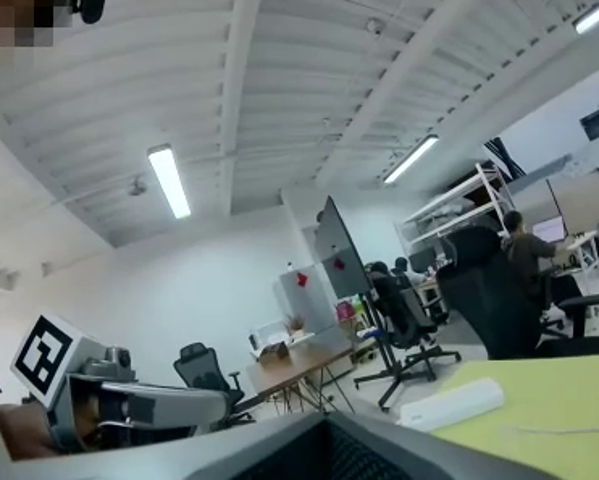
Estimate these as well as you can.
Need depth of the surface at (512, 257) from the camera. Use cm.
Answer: 147.8
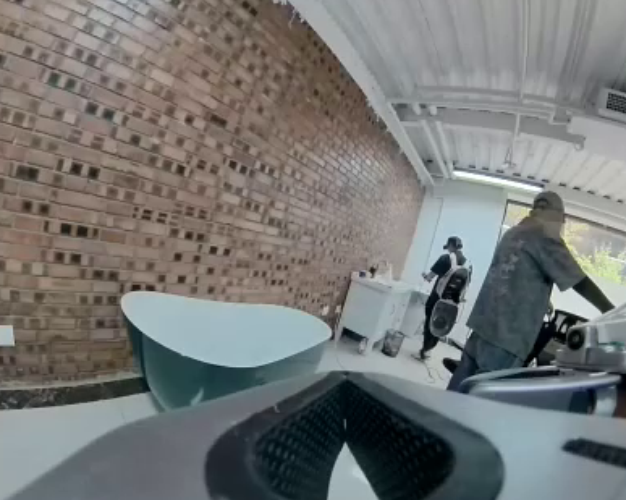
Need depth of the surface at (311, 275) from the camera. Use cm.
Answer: 213.6
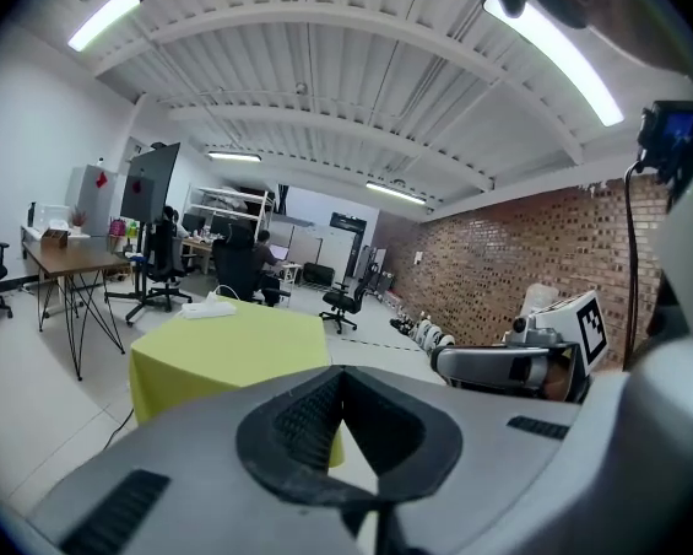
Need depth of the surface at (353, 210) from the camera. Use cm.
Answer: 528.3
